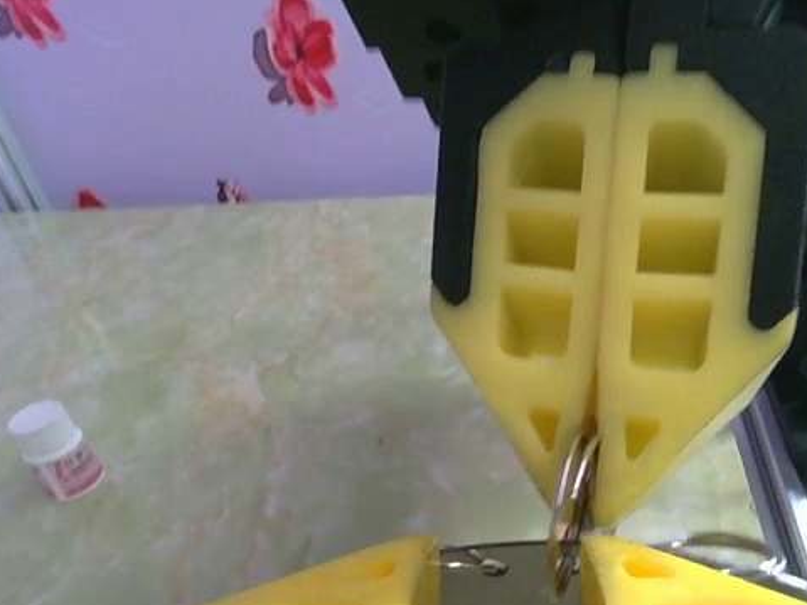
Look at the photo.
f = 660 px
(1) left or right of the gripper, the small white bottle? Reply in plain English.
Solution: In the photo, the small white bottle is found to the left of the gripper.
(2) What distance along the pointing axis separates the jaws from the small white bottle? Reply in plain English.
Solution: To be level with the small white bottle, the gripper must still advance 0.193 m.
